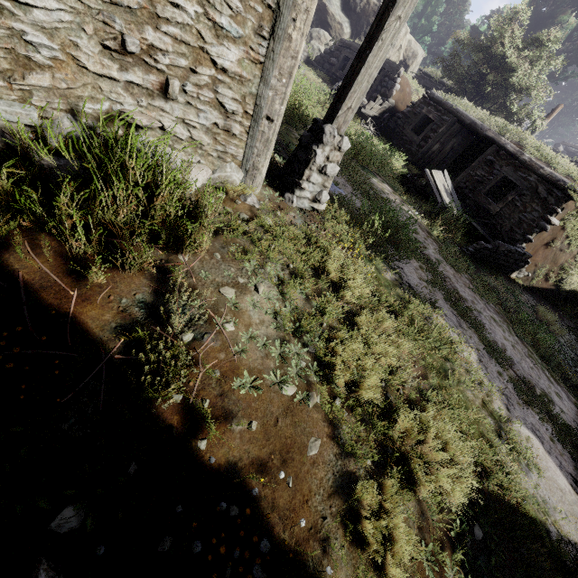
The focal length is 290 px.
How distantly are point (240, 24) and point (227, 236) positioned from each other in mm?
2150

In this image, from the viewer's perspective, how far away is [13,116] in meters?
2.49

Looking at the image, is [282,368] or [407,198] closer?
[282,368]

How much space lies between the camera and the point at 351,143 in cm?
915

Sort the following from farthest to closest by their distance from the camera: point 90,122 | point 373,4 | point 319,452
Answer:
point 373,4, point 90,122, point 319,452

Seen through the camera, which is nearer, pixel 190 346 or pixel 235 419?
pixel 235 419

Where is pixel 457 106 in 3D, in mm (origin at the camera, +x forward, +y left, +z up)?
(12953, -7549, 8197)

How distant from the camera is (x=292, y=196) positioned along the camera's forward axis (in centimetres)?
478

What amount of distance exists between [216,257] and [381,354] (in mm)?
2237

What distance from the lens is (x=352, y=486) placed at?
2.35m

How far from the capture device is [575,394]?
5801 millimetres

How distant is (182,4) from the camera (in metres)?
2.64

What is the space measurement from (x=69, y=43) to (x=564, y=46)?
4410 cm

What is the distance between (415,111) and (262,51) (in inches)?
558

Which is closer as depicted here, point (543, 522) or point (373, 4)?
point (543, 522)

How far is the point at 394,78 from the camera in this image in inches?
598

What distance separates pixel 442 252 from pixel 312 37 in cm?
2102

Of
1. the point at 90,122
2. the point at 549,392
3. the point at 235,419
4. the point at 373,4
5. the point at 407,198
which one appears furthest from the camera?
the point at 373,4

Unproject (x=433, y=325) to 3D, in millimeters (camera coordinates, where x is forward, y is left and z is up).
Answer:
(4582, -2298, -580)

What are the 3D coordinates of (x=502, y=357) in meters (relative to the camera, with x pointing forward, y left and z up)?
(5.09, -3.76, -1.20)

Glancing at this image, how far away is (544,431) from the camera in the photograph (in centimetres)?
422

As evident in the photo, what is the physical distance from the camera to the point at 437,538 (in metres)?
2.44

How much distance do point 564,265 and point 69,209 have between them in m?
14.5
